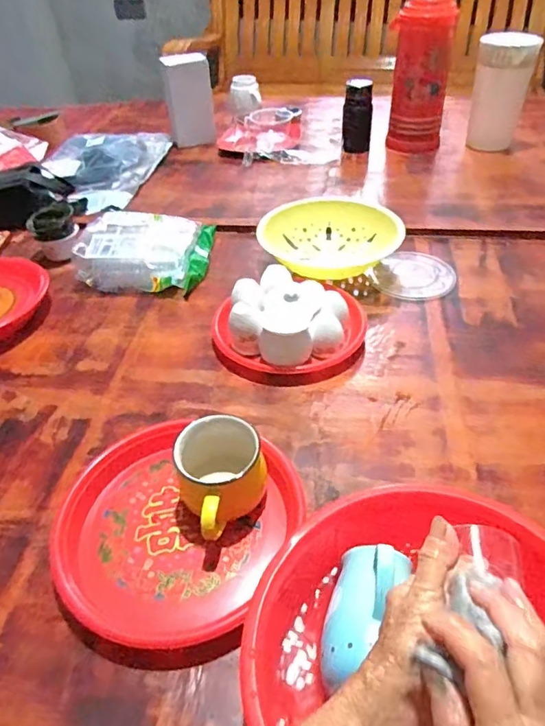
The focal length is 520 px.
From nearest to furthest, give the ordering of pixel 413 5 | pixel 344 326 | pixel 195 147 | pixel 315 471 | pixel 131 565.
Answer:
pixel 131 565
pixel 315 471
pixel 344 326
pixel 413 5
pixel 195 147

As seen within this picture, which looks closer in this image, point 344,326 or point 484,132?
point 344,326

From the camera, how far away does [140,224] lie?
0.95m

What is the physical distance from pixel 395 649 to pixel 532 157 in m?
1.22

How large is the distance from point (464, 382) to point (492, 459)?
128mm

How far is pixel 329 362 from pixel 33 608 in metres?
0.45

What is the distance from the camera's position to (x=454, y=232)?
3.239 ft

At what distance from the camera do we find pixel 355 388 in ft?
2.29

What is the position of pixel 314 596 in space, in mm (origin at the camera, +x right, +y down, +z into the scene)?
(36, 205, 453)

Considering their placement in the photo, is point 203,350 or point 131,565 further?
point 203,350

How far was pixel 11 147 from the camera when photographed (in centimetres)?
123.8

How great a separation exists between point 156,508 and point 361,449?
0.25m

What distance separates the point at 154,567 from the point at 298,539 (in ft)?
0.56

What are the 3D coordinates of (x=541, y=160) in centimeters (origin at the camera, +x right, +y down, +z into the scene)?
(61.5, -46.3, 118.1)

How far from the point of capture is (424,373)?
0.71m

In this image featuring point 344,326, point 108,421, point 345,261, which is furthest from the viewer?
point 345,261

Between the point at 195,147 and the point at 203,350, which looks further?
the point at 195,147

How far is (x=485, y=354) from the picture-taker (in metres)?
0.73

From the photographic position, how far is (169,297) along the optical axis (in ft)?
2.88

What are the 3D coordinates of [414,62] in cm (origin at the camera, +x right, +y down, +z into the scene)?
(32.7, -68.8, 118.6)

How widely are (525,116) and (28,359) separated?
1417 millimetres

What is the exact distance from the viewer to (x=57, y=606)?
0.50 meters

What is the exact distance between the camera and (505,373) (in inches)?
27.79
